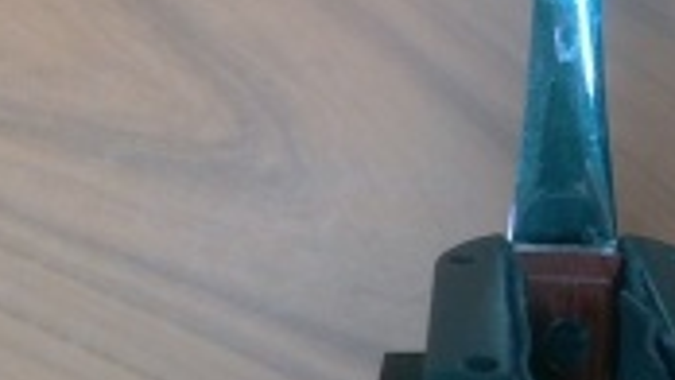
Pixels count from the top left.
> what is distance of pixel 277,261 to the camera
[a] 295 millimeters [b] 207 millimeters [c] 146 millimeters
[c] 146 millimeters
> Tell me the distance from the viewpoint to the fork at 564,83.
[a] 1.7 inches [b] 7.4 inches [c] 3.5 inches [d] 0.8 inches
[c] 3.5 inches
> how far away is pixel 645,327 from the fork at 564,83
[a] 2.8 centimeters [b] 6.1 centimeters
[a] 2.8 centimeters
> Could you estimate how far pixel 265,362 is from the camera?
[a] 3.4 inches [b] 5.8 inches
[b] 5.8 inches
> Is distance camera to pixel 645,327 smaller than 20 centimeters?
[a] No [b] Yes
[b] Yes
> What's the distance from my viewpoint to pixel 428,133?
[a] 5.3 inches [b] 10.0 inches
[a] 5.3 inches
